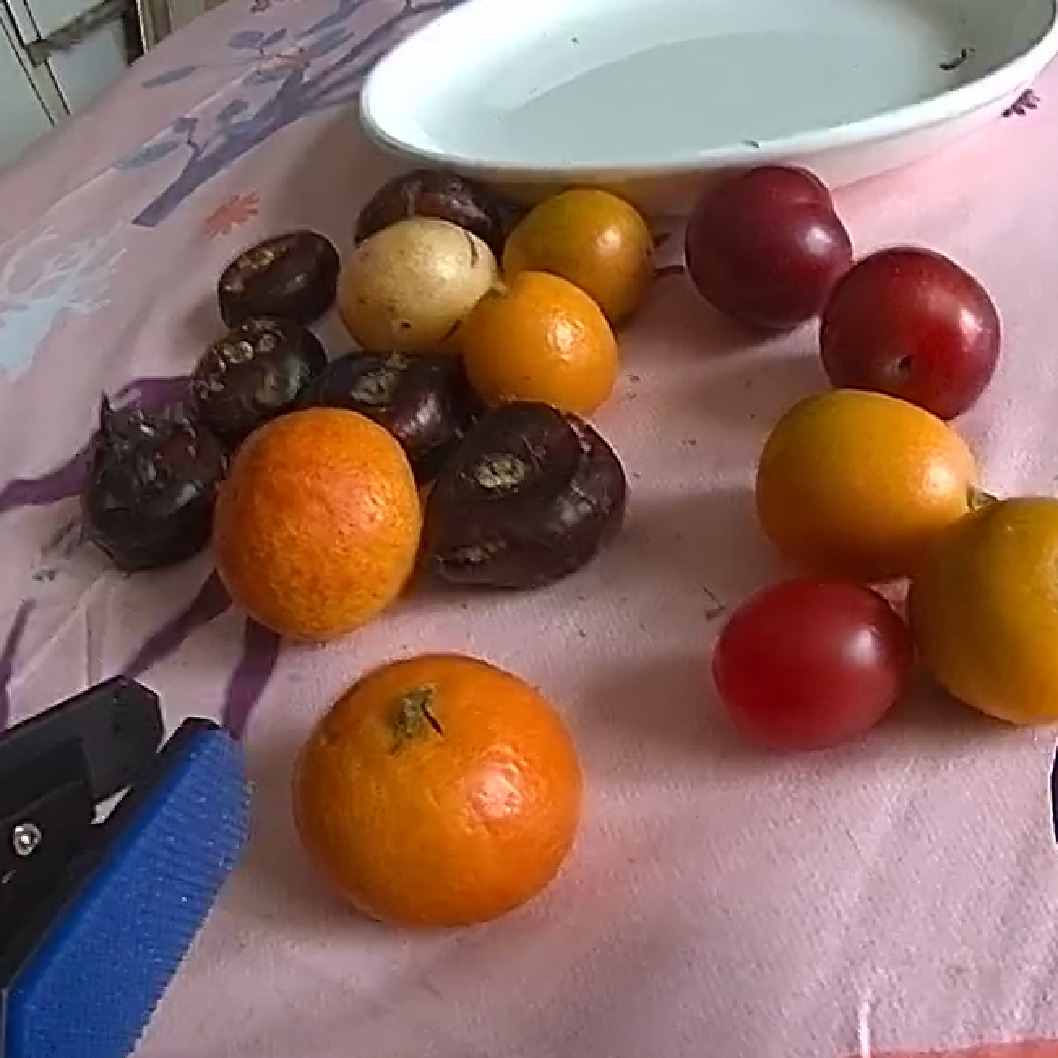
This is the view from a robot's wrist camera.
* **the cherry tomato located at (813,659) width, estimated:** 0.031 m
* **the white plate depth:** 0.381 m
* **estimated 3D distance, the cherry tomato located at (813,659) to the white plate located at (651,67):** 0.296 m
